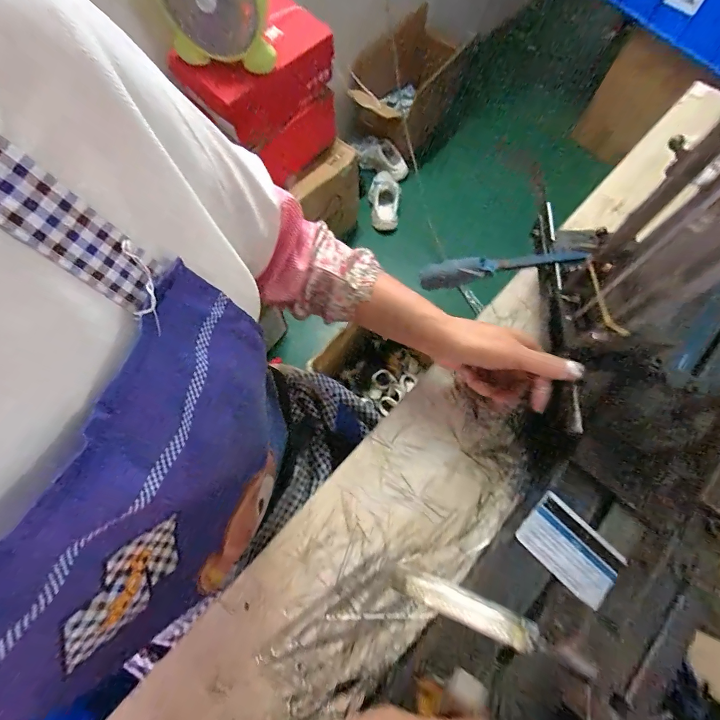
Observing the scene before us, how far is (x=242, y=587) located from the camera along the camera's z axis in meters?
0.36

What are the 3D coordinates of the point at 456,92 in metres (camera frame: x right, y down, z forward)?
(0.281, -0.780, 1.073)

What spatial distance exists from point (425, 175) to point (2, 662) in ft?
4.84

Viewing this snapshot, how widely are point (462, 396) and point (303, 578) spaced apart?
25.0cm

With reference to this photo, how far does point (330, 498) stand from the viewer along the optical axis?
1.270 feet

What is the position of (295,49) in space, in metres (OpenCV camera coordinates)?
(-0.159, -0.761, 0.902)

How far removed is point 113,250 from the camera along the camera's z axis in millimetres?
169

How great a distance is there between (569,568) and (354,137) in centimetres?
148.0

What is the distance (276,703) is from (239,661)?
48mm

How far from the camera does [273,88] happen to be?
0.83 m

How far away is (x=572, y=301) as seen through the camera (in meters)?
0.35

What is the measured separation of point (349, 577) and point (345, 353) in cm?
75.4

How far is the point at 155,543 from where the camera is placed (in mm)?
226

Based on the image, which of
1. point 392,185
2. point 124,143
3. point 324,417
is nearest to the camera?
point 124,143

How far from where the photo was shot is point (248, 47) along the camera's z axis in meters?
0.78

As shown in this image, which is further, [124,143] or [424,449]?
[424,449]

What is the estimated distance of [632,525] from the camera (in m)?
0.33

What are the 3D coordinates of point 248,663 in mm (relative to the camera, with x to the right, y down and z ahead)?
(-104, 282, 342)

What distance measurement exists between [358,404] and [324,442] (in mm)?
83

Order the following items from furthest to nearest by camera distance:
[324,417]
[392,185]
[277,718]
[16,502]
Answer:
[392,185]
[324,417]
[277,718]
[16,502]

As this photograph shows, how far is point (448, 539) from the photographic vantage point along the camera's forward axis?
0.37m

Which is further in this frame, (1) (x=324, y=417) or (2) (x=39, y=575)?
(1) (x=324, y=417)

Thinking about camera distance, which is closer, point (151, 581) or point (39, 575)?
point (39, 575)
